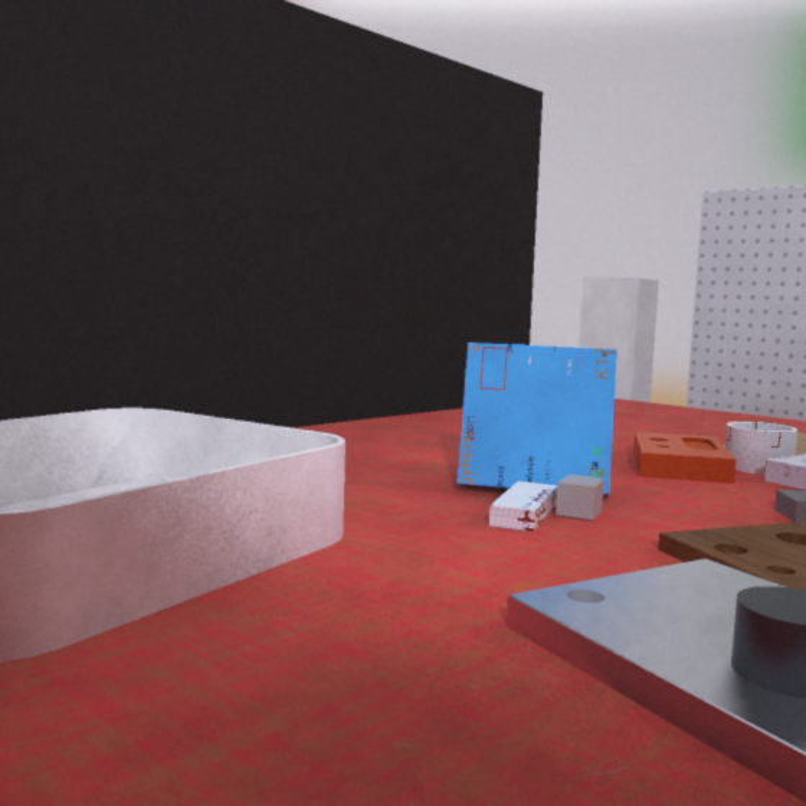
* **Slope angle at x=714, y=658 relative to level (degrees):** 0
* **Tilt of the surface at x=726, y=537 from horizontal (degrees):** 1
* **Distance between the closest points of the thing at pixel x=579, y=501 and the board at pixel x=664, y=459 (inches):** 5
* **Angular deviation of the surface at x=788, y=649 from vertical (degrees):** 0
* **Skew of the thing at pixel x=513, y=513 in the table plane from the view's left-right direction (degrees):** 70
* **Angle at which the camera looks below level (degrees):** 7
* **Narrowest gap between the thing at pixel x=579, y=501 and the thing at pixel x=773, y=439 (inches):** 8
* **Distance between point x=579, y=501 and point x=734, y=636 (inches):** 9
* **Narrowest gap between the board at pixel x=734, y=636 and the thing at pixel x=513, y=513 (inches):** 4
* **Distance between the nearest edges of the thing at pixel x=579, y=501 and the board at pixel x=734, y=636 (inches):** 4
